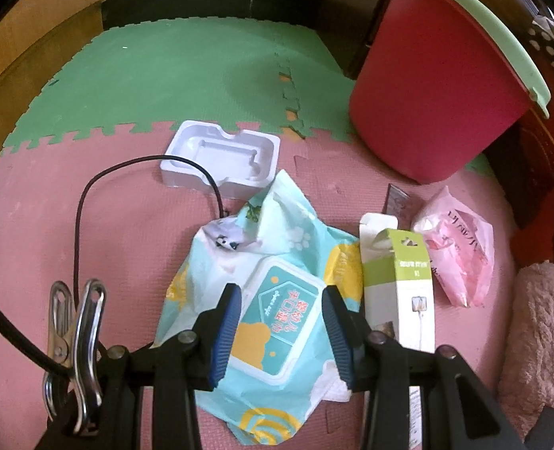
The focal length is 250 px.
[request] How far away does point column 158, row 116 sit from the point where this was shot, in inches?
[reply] 11.0
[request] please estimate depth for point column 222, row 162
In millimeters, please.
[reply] 247
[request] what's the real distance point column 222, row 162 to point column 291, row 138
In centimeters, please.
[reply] 10.5
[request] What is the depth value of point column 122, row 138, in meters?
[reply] 0.256
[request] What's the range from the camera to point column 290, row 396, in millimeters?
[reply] 147
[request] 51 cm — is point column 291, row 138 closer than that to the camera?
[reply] Yep
